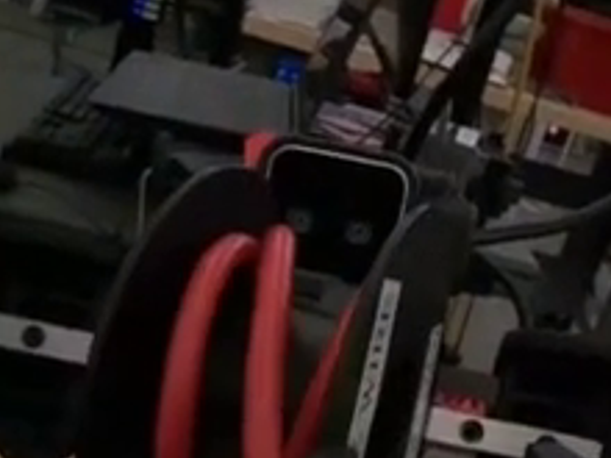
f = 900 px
the surface at (479, 434) vs the surface at (29, 37) farther:
the surface at (29, 37)
the surface at (259, 48) vs the surface at (137, 62) farther:
the surface at (259, 48)
the surface at (392, 220) vs the surface at (598, 456) farther:
the surface at (392, 220)
